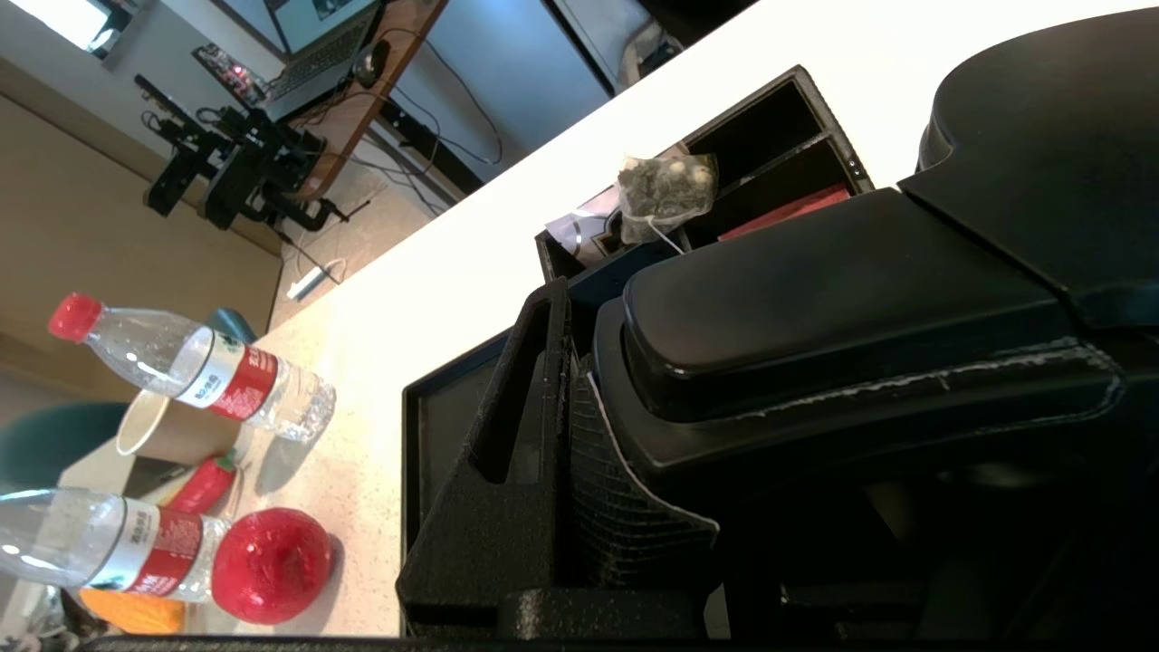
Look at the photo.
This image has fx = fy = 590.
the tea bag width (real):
0.046 m
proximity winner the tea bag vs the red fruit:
the tea bag
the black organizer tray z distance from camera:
0.267 m
